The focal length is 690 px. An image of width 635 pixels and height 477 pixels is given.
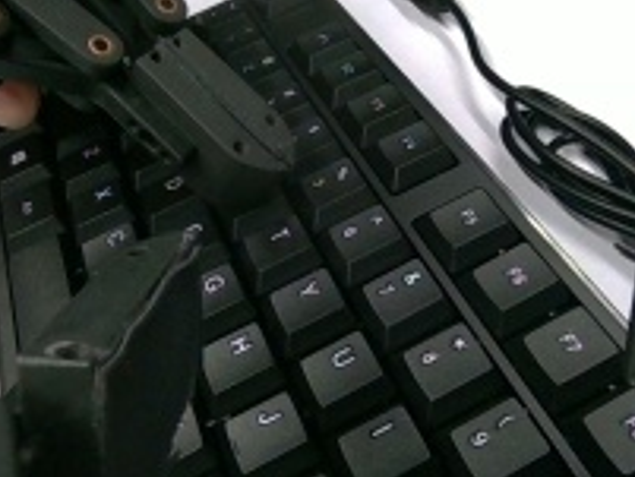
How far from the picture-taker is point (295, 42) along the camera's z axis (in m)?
0.215

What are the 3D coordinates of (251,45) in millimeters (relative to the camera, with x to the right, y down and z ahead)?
(-21, -62, 220)

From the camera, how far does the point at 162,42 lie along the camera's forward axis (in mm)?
166

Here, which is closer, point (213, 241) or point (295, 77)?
point (213, 241)

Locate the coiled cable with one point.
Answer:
(630, 200)

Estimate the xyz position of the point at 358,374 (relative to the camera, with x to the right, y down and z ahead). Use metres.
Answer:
(0.008, 0.027, 0.139)

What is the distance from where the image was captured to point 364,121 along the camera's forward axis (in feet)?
0.603

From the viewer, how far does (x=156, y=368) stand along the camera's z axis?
0.251ft

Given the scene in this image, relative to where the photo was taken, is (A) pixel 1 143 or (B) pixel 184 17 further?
(A) pixel 1 143

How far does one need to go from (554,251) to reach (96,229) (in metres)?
0.116

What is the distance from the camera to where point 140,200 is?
189 millimetres

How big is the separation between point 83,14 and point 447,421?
0.119 metres

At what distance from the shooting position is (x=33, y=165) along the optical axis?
0.682 feet

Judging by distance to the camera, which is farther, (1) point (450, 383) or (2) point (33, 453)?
(1) point (450, 383)

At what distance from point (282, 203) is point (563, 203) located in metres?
0.072

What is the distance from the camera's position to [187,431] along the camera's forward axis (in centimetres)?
14.2

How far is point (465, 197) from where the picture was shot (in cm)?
16.0

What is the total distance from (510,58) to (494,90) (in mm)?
17
